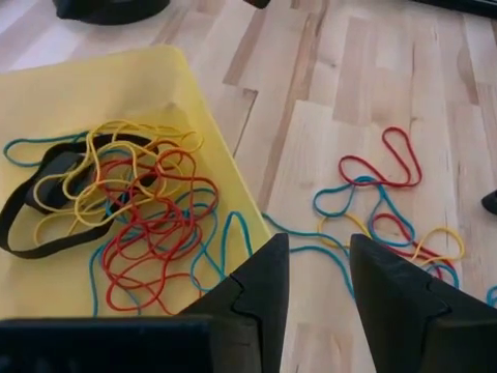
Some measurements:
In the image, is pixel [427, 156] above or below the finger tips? Pixel [427, 156] appears above the finger tips in the image.
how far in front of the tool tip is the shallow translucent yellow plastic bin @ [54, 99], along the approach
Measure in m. Something like 0.217 meters.
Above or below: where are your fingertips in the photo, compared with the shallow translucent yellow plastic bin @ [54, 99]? In the photo, the fingertips are below the shallow translucent yellow plastic bin @ [54, 99].
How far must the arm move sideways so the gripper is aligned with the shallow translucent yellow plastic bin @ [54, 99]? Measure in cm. About 22.8 centimeters to the left, I think.
